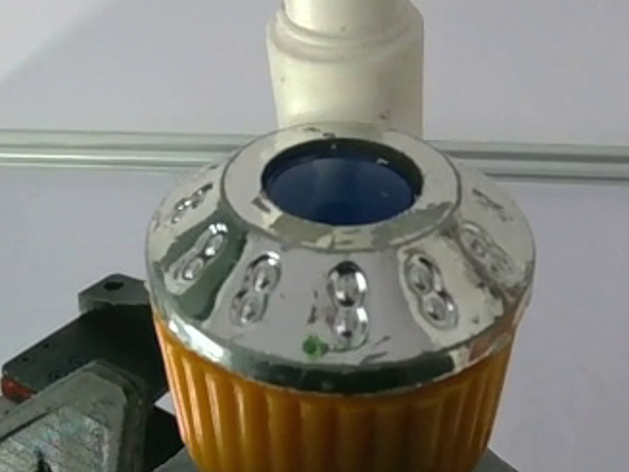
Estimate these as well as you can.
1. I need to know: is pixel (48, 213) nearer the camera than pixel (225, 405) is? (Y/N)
N
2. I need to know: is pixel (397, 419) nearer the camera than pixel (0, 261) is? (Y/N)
Y
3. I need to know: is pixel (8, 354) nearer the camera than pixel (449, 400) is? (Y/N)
N
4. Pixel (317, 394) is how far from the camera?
Roughly 8.0 centimeters
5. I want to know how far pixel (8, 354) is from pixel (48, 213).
Roughly 15.8 centimeters
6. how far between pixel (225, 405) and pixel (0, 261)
Roughly 87.6 centimeters
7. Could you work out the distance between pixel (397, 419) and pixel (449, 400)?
Roughly 0.6 centimeters
